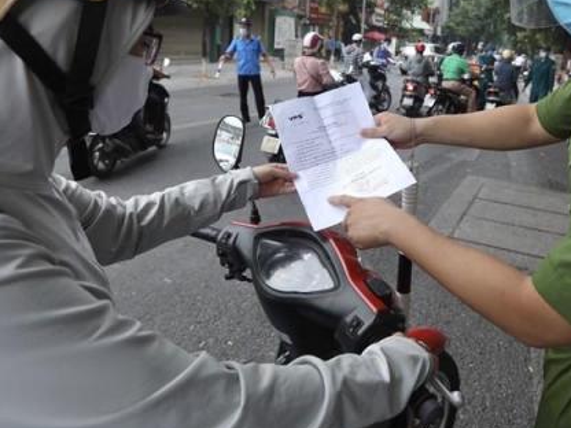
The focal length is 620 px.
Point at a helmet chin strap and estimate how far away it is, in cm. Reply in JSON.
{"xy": [61, 81], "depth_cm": 66.6}
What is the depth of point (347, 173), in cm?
90.9
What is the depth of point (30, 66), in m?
0.644
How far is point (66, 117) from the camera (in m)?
0.717
